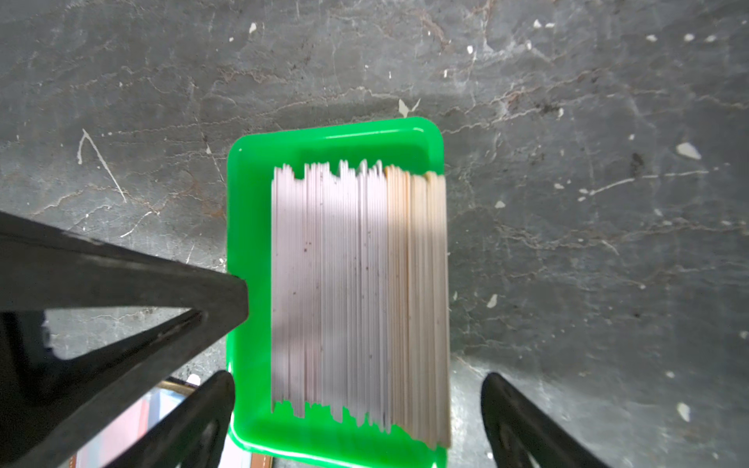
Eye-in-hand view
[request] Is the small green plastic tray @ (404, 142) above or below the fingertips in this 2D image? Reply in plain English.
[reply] In the 2D image, the small green plastic tray @ (404, 142) is above the fingertips.
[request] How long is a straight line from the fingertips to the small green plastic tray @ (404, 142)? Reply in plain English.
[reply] About 8.8 centimeters from the small green plastic tray @ (404, 142).
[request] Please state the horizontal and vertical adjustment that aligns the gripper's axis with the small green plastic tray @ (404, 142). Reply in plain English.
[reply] Aligning the claw with the small green plastic tray @ (404, 142) in the gripper frame takes 2.0 centimeters right and 7.2 centimeters up.
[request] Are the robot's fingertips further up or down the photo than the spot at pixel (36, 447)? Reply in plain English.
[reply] In the photo, the robot's fingertips appear further up.
